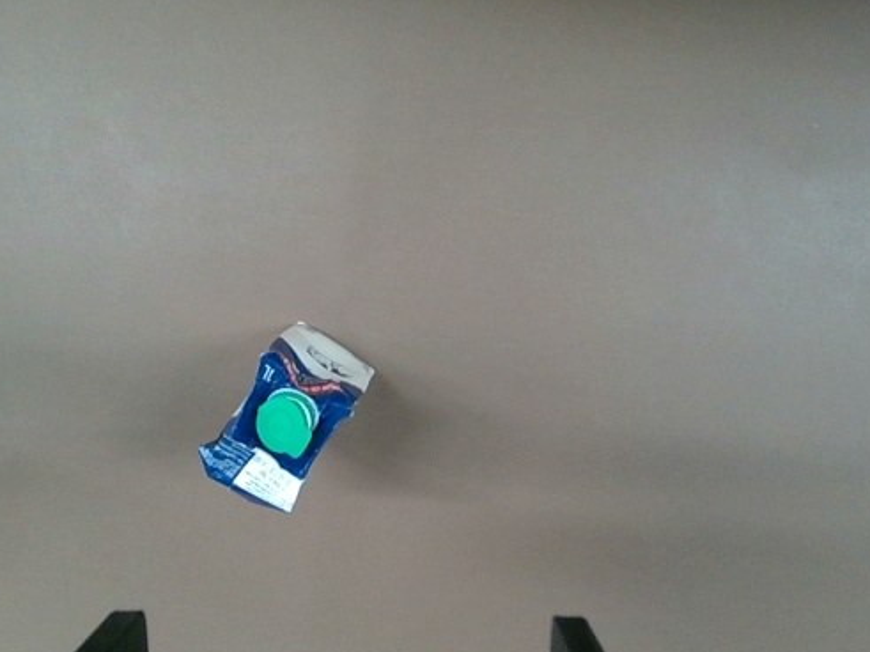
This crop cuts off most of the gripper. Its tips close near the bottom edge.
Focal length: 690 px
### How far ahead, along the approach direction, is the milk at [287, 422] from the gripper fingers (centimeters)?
21.0 centimeters in the pointing direction.

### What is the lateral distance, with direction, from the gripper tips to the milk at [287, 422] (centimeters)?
I'd say 4.8 centimeters left.

